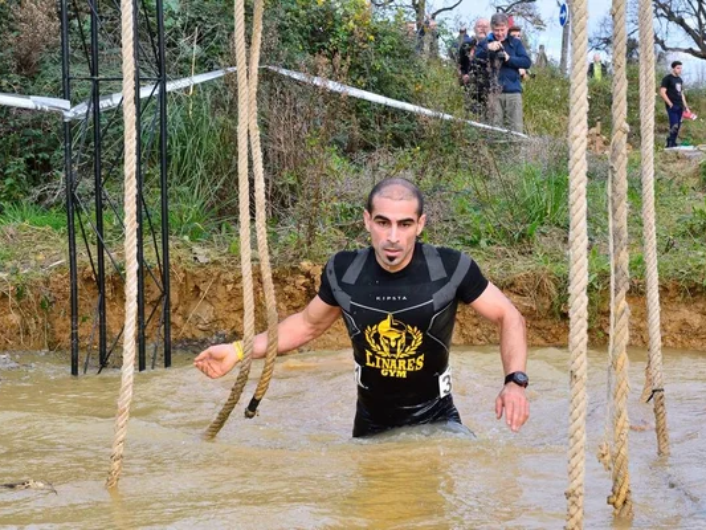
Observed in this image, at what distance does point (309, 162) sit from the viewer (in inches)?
416

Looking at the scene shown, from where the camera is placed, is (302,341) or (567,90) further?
(567,90)

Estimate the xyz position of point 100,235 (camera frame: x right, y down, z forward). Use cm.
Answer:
(-197, -23, 837)

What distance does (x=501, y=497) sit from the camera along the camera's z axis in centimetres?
428

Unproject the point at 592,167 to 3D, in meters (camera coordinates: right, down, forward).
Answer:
(2.76, -1.12, 12.46)

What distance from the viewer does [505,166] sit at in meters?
11.5

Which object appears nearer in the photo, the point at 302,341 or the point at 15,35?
the point at 302,341

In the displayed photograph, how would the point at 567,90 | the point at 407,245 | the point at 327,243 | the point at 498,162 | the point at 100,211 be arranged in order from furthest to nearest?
the point at 567,90 > the point at 498,162 > the point at 327,243 > the point at 100,211 > the point at 407,245

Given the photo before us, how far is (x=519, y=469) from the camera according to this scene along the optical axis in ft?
15.7

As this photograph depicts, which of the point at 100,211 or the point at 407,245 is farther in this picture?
the point at 100,211

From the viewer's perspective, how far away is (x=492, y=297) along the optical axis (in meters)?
5.09

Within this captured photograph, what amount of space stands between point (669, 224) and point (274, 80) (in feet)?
15.5

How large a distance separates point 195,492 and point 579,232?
7.15 feet

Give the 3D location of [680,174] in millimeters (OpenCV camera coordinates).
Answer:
(3984, -1105, 13203)

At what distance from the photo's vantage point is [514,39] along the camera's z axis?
1327 centimetres

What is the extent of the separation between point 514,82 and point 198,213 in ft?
16.0

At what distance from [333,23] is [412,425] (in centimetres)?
1074

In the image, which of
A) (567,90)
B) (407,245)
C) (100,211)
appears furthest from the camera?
(567,90)

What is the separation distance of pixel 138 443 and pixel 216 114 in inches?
252

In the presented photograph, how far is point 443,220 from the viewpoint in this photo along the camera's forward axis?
1070 centimetres

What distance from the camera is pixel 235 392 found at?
518cm

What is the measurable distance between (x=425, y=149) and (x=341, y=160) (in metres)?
1.02

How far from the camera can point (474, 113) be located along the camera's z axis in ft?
45.1
